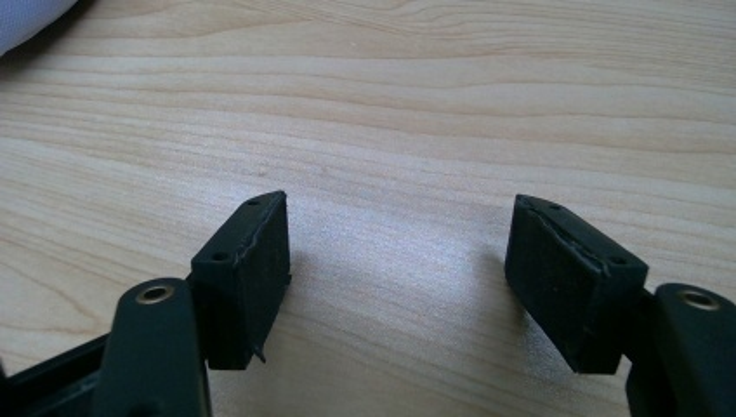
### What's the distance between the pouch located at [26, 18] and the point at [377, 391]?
about 7.2 in

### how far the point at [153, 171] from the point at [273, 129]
about 1.6 in

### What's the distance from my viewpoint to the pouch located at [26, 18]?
about 5.6 in

